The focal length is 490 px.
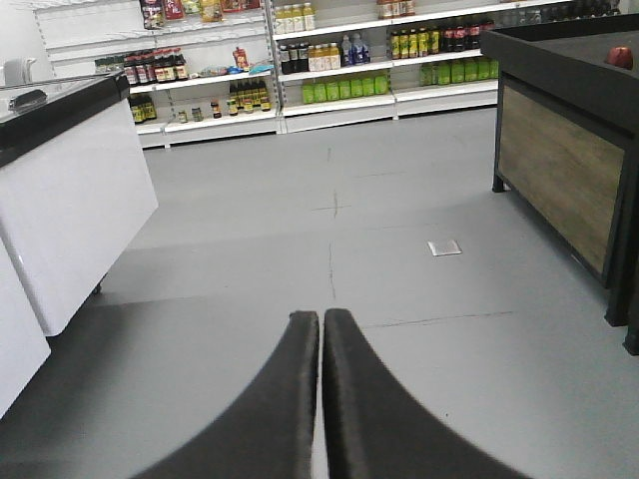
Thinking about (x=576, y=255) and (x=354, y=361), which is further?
(x=576, y=255)

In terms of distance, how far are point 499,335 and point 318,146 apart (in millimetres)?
2278

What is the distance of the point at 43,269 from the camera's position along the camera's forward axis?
119.9 centimetres

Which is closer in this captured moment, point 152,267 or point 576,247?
point 576,247

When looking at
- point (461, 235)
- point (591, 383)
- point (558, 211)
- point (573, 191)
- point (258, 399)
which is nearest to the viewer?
point (258, 399)

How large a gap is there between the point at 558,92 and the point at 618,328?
2.390 ft

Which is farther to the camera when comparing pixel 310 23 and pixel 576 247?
pixel 310 23

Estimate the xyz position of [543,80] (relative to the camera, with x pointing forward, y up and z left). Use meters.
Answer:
(1.607, 0.466, -0.735)

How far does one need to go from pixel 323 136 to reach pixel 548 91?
88.33 inches

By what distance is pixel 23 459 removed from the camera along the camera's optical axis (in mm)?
1310

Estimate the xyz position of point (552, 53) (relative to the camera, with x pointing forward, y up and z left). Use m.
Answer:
(1.497, 0.515, -0.712)

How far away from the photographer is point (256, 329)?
1683 millimetres

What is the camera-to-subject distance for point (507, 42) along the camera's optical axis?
73.72 inches

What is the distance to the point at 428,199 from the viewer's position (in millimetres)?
2475

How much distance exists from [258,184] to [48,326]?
1.863 metres

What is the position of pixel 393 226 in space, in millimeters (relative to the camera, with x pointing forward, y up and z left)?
(2258, -9, -355)

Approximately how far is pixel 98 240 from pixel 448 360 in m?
1.082

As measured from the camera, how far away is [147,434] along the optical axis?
4.379 ft

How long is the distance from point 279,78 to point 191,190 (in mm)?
1377

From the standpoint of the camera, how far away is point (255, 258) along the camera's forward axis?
7.020 feet

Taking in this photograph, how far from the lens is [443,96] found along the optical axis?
3.808 m

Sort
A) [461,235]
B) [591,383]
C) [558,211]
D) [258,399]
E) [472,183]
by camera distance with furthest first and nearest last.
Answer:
[472,183]
[461,235]
[558,211]
[591,383]
[258,399]

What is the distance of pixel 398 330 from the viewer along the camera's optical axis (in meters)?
1.588
